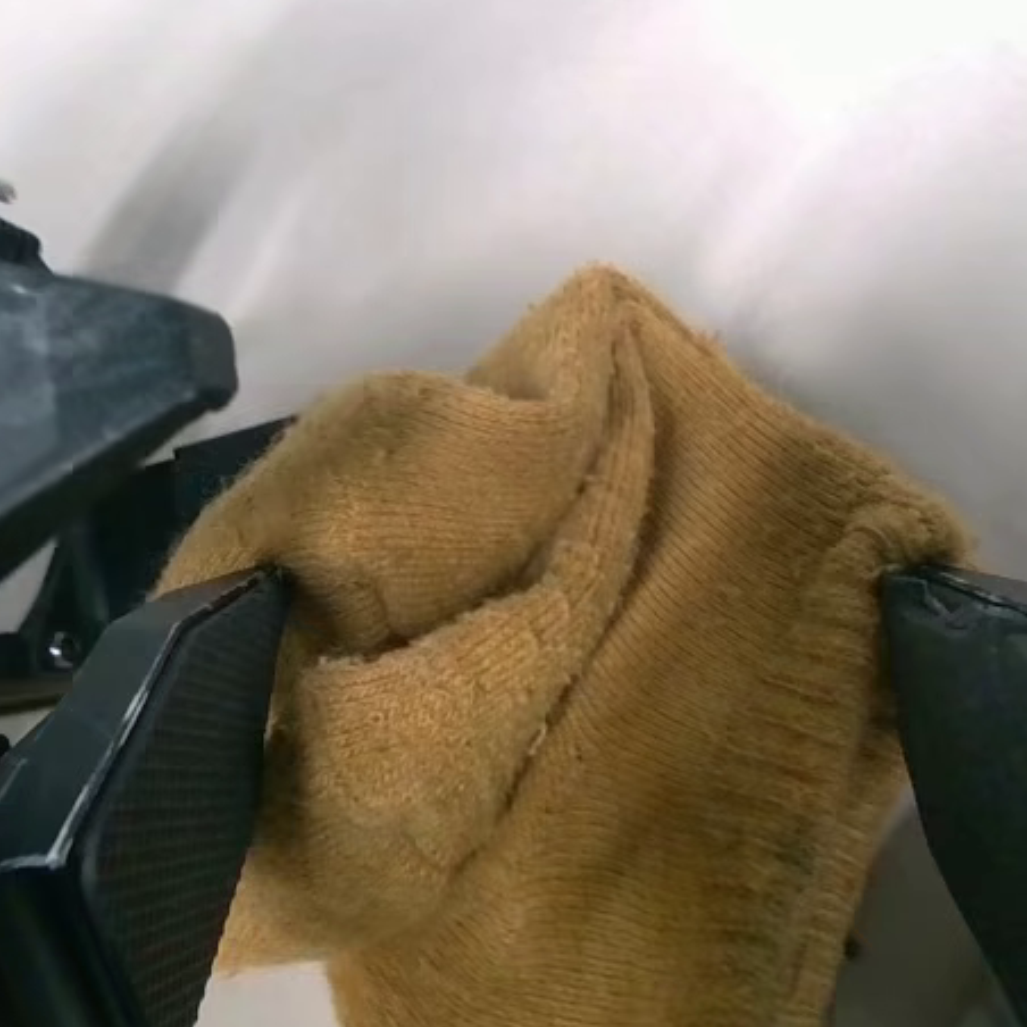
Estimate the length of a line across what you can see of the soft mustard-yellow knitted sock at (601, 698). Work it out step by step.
Real size: about 8.0 cm
Endpoints: (169, 566), (895, 788)
Size in the image = sqrt((895 - 169)^2 + (788 - 566)^2) = 759 px
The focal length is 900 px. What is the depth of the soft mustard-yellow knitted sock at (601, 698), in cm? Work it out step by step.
Distance = focal length * real size / size in the image = 900 * 8.0 / 759 = 9.5 cm
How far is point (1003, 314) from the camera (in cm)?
12.8
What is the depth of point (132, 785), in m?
0.062
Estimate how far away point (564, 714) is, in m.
0.095
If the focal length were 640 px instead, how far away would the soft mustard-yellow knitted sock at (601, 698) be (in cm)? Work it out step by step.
Distance = focal length * real size / size in the image = 640 * 8.0 / 759 = 6.7 cm
